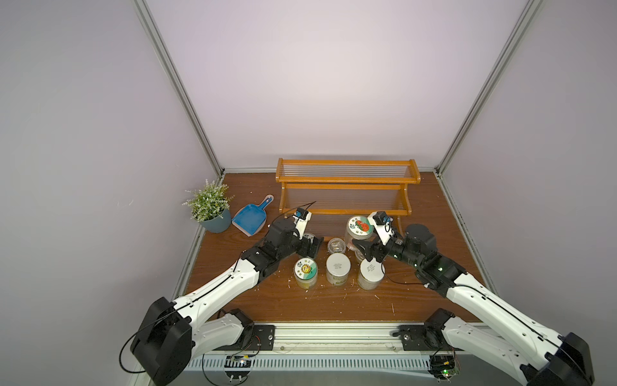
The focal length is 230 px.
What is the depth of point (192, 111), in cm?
98.5
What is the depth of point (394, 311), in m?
0.80
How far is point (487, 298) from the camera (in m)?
0.48
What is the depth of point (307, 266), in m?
0.81
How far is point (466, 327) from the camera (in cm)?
60.2
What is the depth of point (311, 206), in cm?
68.9
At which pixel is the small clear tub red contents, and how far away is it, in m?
(335, 245), 0.893 m
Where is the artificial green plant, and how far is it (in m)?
(209, 202), 0.890 m
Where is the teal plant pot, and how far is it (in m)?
(219, 224), 0.915 m
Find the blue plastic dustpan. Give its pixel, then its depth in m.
(250, 218), 1.048 m
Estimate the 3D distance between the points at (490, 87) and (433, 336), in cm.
90.5
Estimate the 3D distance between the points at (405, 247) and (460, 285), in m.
0.14
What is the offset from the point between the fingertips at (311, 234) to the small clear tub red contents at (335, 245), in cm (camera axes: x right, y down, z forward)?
9.1, 5.5, 6.8
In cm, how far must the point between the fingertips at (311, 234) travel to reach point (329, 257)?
10.3
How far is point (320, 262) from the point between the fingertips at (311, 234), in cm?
10.4
